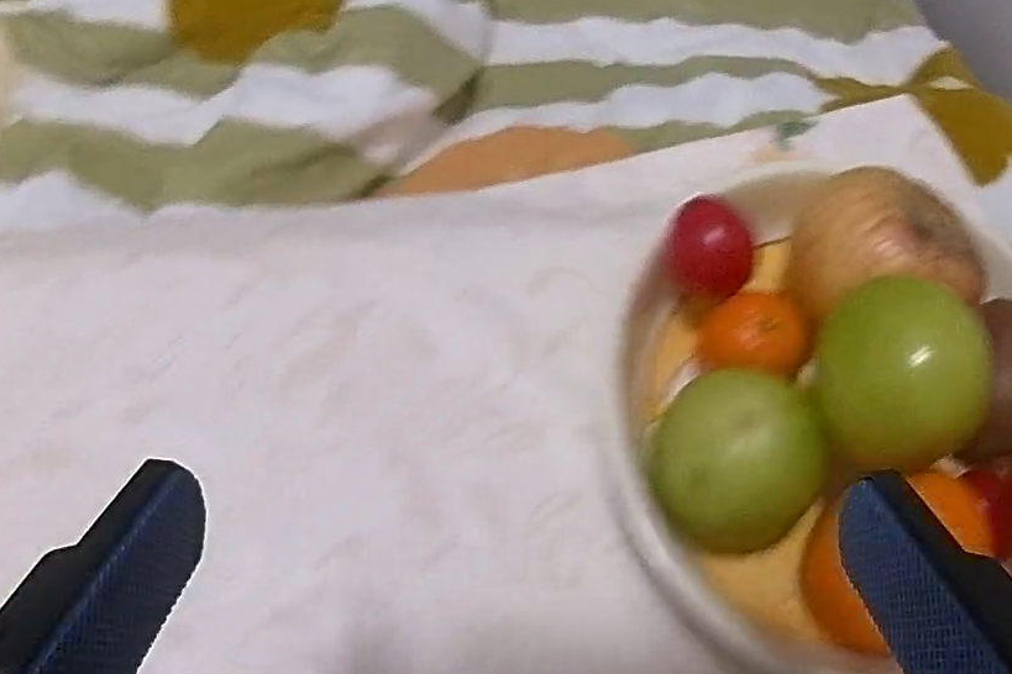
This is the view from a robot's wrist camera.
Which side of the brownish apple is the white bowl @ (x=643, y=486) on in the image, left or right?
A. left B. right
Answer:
A
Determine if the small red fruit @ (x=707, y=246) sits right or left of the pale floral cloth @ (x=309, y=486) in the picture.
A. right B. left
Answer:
A
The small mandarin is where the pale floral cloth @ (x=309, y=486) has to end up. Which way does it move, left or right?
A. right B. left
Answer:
A
